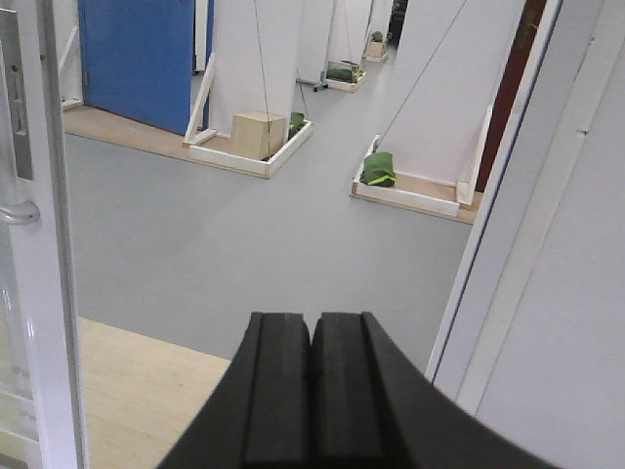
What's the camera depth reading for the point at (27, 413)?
about 0.845 m
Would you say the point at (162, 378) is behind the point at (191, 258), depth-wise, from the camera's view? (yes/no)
no
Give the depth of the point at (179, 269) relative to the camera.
about 1.955 m
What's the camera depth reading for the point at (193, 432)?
about 0.071 m
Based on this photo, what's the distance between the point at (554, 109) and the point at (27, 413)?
about 0.929 m
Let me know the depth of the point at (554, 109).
about 0.467 m
